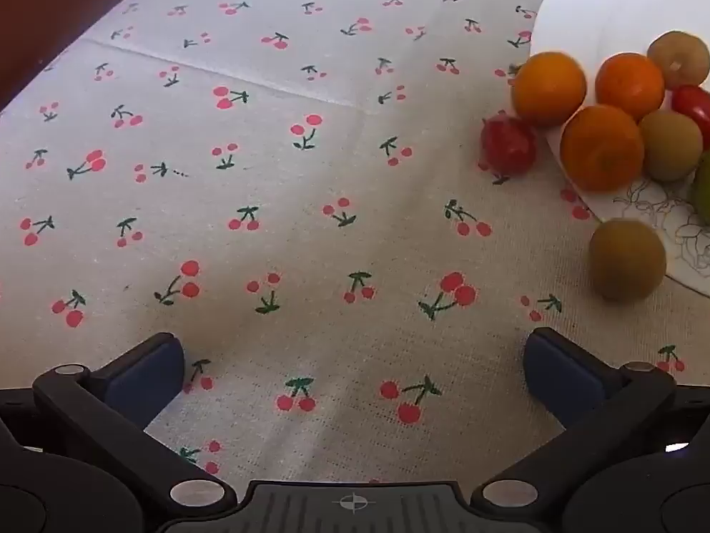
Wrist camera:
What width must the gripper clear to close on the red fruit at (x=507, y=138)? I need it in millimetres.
about 21 millimetres
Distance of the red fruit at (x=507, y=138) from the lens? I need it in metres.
about 0.192 metres
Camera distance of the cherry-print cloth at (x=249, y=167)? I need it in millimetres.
about 200 millimetres
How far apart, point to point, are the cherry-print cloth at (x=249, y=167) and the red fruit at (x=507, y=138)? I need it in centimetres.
about 9.7 centimetres
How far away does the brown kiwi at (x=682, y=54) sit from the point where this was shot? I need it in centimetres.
about 18.1 centimetres
